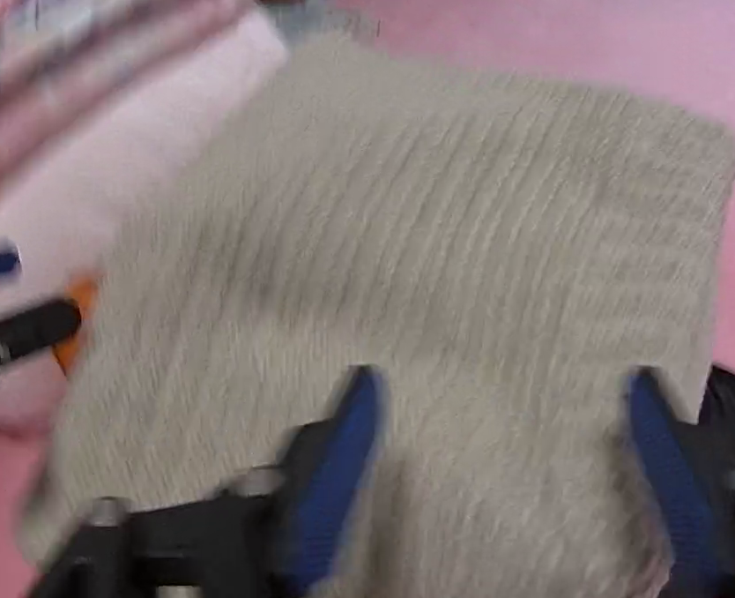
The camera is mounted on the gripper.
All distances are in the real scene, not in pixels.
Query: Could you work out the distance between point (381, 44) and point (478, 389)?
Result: 1003 mm.
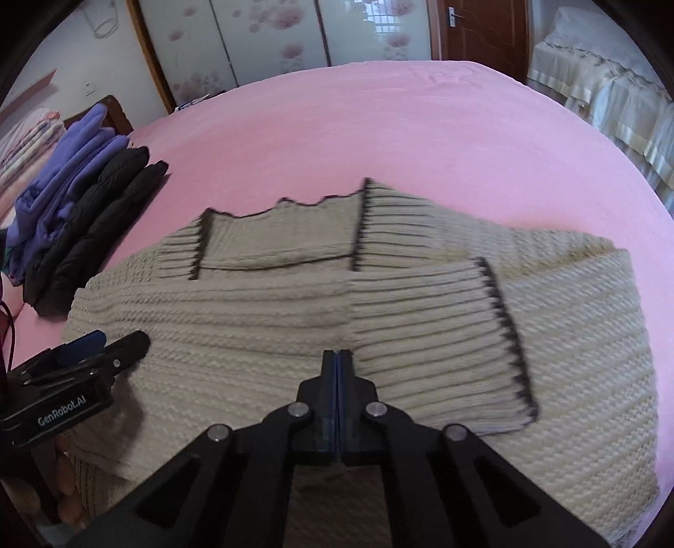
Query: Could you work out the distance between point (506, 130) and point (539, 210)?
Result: 190 mm.
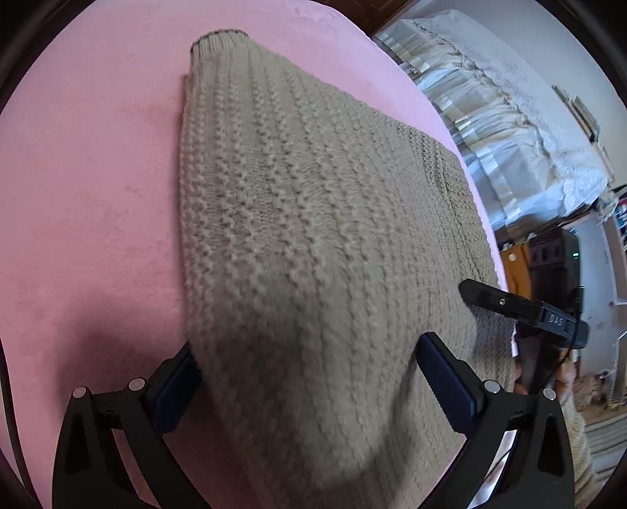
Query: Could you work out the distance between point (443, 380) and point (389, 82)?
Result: 555 mm.
